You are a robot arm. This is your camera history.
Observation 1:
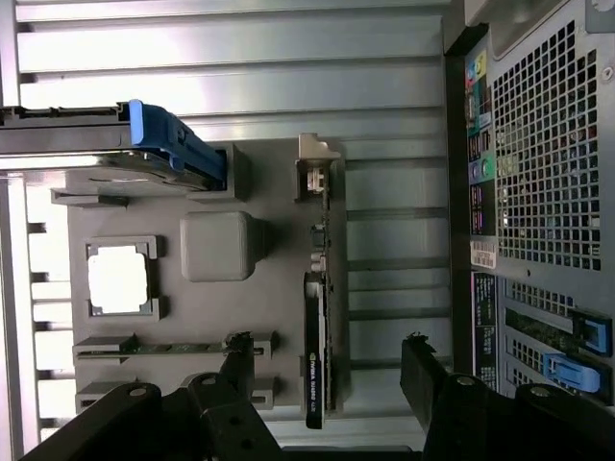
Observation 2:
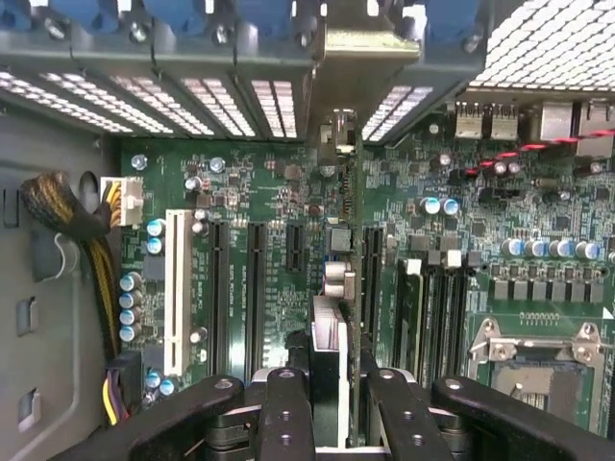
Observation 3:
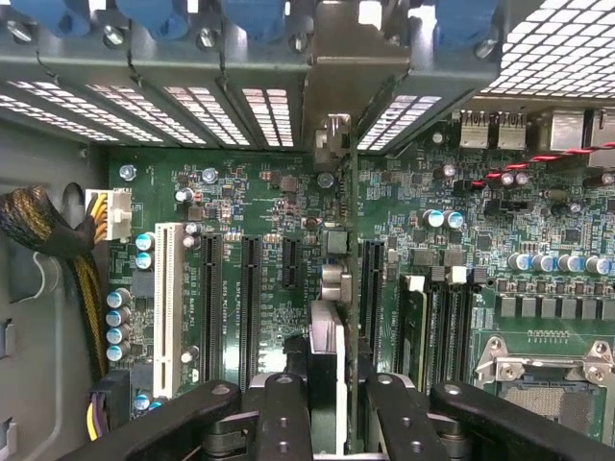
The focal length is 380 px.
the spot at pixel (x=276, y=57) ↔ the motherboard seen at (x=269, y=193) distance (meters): 0.11
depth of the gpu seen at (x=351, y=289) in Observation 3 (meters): 0.13
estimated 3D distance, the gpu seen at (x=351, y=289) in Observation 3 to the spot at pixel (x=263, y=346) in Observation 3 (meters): 0.09
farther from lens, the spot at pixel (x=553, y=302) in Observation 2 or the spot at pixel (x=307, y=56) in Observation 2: spot at pixel (x=553, y=302) in Observation 2
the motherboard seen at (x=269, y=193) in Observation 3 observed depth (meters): 0.19
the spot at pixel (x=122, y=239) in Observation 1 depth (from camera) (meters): 0.28
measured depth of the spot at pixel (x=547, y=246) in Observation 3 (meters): 0.20
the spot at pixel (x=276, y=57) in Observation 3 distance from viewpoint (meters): 0.08
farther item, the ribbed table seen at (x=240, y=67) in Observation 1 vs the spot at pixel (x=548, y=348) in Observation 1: ribbed table seen at (x=240, y=67) in Observation 1
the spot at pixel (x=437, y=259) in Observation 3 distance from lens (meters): 0.20
